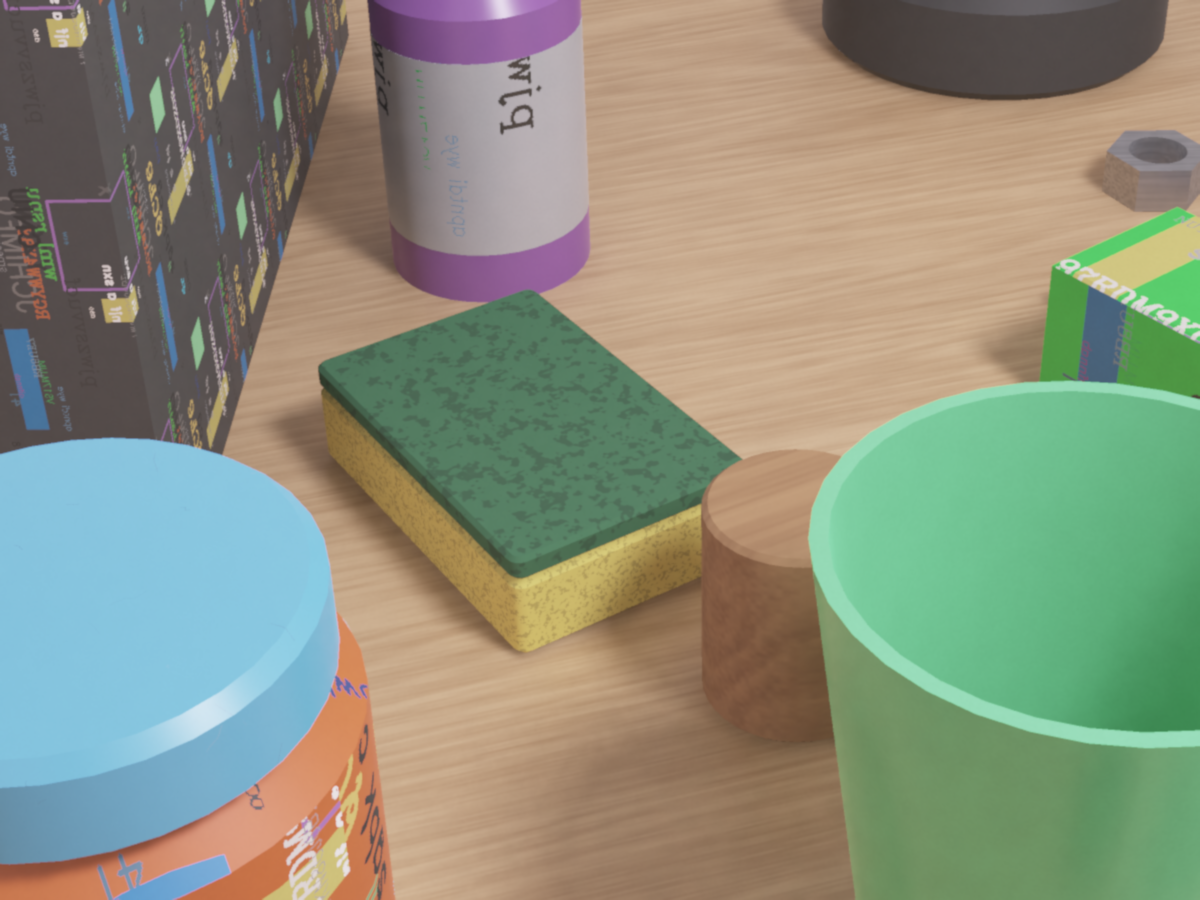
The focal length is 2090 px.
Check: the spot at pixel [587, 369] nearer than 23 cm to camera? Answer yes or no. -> No
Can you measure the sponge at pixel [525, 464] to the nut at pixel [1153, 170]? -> Roughly 23.6 cm
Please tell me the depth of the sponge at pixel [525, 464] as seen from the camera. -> Roughly 46.8 cm
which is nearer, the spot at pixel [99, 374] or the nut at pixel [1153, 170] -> The spot at pixel [99, 374]
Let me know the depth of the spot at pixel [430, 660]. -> Roughly 45.6 cm
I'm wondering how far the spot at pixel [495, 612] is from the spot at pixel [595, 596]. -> Roughly 2.2 cm
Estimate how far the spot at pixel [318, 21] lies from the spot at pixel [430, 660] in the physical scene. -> Roughly 28.2 cm
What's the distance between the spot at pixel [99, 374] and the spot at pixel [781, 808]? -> Roughly 17.0 cm
